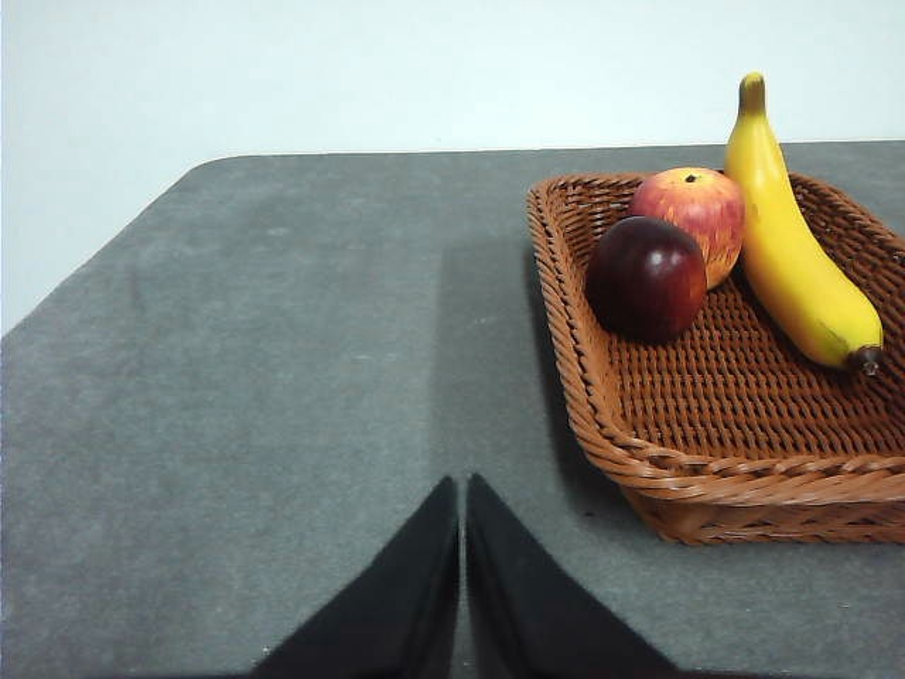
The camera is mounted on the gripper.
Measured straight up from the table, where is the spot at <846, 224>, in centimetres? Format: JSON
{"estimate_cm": 5.6}
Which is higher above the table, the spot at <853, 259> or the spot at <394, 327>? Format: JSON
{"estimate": "spot at <853, 259>"}
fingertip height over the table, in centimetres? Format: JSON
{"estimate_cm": 11.6}
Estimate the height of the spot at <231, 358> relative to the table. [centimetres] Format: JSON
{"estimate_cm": 0.0}
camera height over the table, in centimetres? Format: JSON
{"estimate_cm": 20.8}
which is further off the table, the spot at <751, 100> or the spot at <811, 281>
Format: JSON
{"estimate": "spot at <751, 100>"}
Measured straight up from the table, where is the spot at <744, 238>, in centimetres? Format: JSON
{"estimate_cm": 4.9}
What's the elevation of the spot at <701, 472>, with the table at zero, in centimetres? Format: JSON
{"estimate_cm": 6.0}
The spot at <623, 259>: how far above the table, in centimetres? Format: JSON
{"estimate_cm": 6.2}
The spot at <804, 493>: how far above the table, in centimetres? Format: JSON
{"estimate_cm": 5.7}
